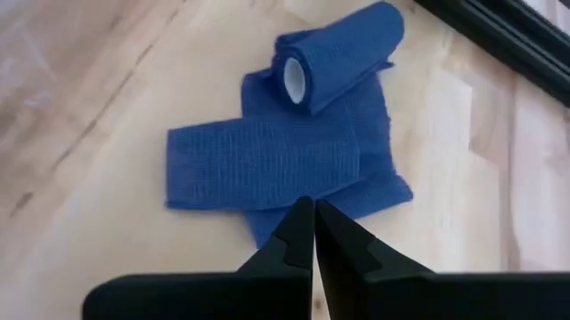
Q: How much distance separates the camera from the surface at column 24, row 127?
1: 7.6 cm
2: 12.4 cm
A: 2
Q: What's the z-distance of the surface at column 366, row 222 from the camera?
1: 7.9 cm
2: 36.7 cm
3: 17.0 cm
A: 3
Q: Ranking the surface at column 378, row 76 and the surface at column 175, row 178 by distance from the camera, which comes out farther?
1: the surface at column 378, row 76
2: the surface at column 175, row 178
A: 1
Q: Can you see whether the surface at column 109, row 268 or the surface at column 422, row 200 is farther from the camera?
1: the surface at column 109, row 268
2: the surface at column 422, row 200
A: 2
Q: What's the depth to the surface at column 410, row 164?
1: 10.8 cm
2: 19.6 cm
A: 2
